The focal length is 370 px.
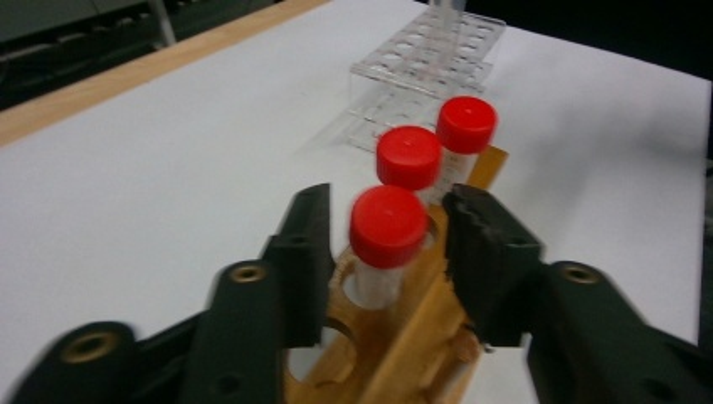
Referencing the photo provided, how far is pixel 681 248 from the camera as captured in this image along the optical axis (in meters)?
0.26

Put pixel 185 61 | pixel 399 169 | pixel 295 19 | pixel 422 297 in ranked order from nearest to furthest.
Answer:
pixel 399 169 < pixel 422 297 < pixel 185 61 < pixel 295 19

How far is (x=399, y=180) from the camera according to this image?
99 mm

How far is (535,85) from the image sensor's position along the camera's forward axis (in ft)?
1.34

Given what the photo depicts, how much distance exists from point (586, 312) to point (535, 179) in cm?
27.2

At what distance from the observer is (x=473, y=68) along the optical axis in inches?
11.30

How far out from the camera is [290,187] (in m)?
0.29

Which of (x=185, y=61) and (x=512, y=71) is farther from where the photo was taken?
(x=185, y=61)

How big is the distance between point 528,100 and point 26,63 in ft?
6.82

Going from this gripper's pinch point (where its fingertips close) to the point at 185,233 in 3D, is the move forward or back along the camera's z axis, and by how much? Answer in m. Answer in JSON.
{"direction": "forward", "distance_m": 0.139}

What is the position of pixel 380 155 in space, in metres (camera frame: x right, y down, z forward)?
(0.007, -0.013, 0.099)

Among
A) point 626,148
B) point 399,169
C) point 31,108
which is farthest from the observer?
point 31,108

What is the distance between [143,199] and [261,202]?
88 mm

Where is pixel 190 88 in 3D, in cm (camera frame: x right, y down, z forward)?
(-17.4, -12.0, 38.1)

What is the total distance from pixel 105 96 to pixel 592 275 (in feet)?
1.57

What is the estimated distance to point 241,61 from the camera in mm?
425

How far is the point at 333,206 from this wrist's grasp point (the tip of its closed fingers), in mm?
163

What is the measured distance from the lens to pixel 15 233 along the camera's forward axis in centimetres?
24.8

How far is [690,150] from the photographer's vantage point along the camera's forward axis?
0.34 metres

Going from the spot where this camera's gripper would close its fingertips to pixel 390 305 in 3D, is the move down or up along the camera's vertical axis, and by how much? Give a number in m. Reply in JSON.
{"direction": "down", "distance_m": 0.025}

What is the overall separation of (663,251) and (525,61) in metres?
0.28

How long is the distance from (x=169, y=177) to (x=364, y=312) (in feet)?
0.78

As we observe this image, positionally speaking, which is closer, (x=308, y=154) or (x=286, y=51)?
(x=308, y=154)

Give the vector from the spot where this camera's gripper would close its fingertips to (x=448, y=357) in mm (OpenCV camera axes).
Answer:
(24, 49, 18)

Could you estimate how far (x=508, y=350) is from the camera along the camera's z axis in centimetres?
20.3

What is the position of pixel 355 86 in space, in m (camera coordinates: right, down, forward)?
(-0.001, -0.121, 0.380)
